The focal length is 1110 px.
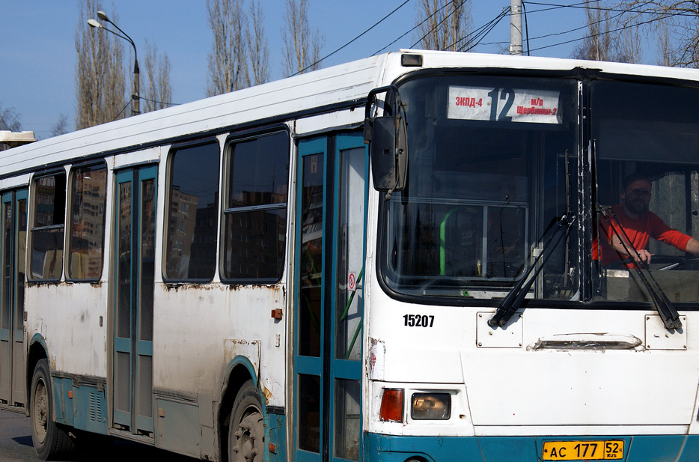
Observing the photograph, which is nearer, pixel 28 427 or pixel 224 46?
pixel 28 427

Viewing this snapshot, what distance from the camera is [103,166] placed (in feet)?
34.1

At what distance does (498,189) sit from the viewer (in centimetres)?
640

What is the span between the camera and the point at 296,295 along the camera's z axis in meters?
7.32

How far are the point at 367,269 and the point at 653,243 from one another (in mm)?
1737

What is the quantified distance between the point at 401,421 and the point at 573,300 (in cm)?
123

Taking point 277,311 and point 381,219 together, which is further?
point 277,311

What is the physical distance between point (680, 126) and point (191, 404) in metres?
4.18

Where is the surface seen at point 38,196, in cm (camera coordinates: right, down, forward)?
(-331, -36, 1192)

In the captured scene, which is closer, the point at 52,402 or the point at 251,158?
the point at 251,158

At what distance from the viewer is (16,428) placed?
46.2 ft

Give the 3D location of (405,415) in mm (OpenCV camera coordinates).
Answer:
(307, 1014, 6088)

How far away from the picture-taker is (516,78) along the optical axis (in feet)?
21.4

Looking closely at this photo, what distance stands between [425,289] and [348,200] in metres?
0.97

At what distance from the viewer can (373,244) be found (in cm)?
635

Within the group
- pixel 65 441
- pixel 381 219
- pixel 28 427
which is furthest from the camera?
pixel 28 427

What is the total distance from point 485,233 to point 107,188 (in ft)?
16.4

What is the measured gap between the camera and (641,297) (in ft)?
21.3

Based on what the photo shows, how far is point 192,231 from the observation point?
8.82 metres

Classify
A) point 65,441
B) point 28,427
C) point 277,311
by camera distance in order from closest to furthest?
1. point 277,311
2. point 65,441
3. point 28,427

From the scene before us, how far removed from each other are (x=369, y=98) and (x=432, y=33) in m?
28.8

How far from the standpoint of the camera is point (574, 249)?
21.1 feet

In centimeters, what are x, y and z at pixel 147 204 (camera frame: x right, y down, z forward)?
(-173, -23, 960)
